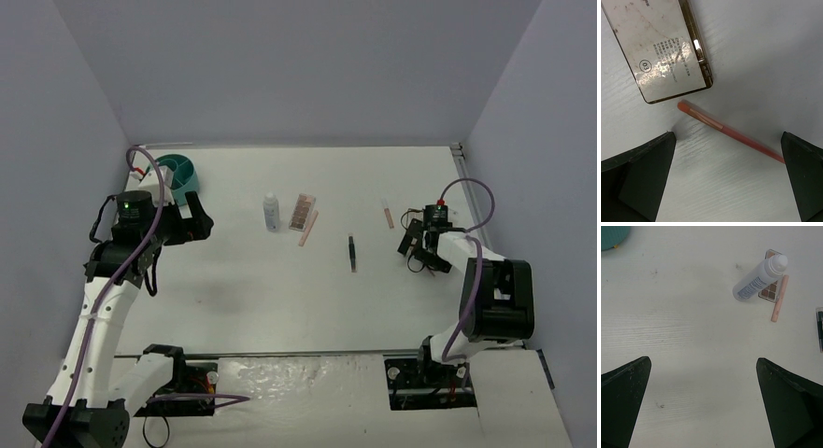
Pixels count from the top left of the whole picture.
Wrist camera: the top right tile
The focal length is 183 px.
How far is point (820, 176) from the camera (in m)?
0.084
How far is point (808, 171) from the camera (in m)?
0.096
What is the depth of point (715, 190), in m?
0.170
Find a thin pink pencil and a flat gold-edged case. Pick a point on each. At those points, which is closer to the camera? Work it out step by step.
Thin pink pencil: at (702, 118), depth ≈ 14.1 cm
Flat gold-edged case: at (659, 51), depth ≈ 11.8 cm
Comparison: 11.8 < 14.1
Closer to the camera: flat gold-edged case
